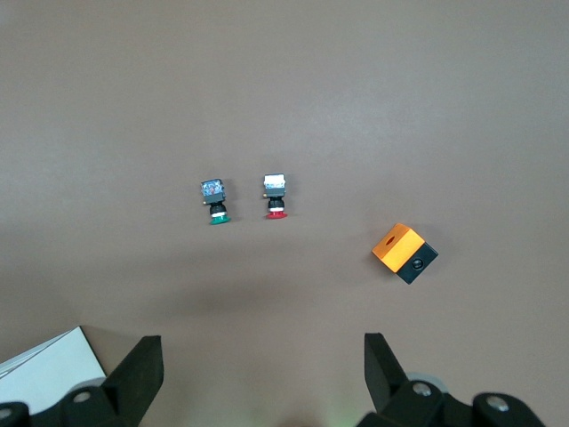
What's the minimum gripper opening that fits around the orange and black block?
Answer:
3.5 inches
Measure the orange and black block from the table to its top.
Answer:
3.0 inches
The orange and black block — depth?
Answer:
22.1 inches
